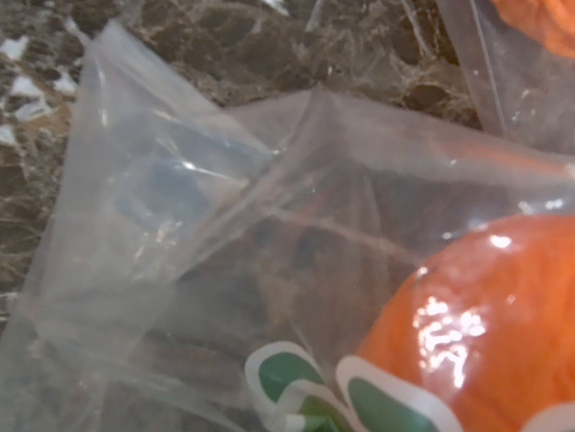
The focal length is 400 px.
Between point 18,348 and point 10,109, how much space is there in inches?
2.36

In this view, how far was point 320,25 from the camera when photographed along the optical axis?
133mm

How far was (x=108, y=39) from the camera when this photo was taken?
0.124m

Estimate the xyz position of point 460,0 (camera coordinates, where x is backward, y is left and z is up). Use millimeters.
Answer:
(-140, -61, 70)

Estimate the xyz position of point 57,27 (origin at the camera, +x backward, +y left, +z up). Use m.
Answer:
(-0.123, 0.064, 0.049)

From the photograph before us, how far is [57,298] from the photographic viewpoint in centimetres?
11.1

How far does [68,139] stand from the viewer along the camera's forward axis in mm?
119

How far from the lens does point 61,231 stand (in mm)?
115

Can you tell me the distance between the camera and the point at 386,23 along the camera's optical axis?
0.136 m

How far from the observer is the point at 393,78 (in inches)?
5.23

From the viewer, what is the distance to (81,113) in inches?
4.72

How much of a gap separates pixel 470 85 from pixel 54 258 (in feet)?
0.453

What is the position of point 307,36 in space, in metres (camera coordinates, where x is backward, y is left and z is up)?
(-0.132, -0.007, 0.053)

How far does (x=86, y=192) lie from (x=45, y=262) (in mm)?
20

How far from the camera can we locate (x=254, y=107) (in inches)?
4.95

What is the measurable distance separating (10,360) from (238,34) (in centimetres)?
10.6
